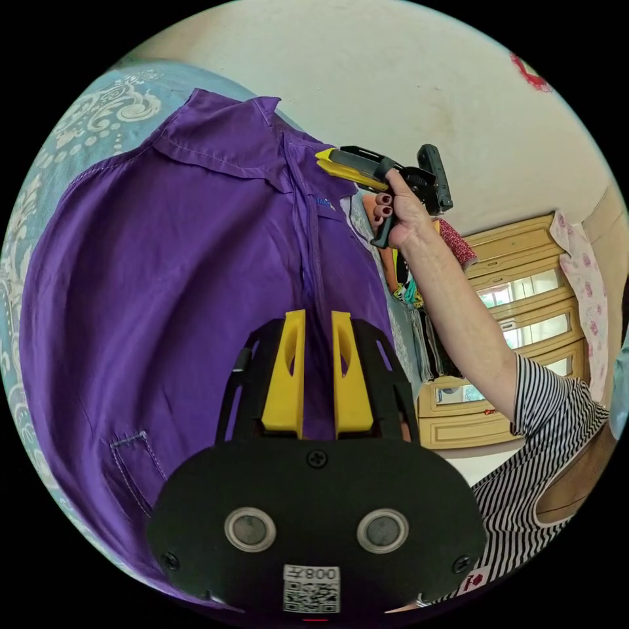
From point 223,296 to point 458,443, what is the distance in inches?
73.54

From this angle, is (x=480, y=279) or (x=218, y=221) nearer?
(x=218, y=221)

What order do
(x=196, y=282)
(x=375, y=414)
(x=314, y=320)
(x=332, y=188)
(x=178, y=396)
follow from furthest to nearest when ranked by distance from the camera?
(x=332, y=188), (x=314, y=320), (x=196, y=282), (x=178, y=396), (x=375, y=414)

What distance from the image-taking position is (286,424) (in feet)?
0.202

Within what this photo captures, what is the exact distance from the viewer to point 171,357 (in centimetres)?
9.3

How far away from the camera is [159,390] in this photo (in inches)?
3.23

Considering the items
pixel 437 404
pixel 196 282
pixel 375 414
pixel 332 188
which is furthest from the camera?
pixel 437 404

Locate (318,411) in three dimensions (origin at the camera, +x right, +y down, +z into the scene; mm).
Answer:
(1, 91, 170)

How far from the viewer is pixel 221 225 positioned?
0.132 m

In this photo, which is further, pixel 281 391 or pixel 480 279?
pixel 480 279

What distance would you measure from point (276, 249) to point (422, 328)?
84.1cm

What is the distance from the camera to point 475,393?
1055mm

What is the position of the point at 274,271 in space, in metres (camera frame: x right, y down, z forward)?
(-0.042, -0.046, 0.168)

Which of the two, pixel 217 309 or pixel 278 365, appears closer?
pixel 278 365

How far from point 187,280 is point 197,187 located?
9.6 centimetres

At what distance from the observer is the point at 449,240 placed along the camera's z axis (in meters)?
0.775

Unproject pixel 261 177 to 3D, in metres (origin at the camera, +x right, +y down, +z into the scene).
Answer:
(-0.066, -0.166, 0.171)

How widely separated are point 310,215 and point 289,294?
12.1 cm

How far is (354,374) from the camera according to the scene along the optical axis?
80 millimetres

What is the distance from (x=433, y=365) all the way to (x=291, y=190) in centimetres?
86.5

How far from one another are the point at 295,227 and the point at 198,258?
0.126 metres

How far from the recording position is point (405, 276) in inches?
21.70

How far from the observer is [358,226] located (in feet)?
1.602
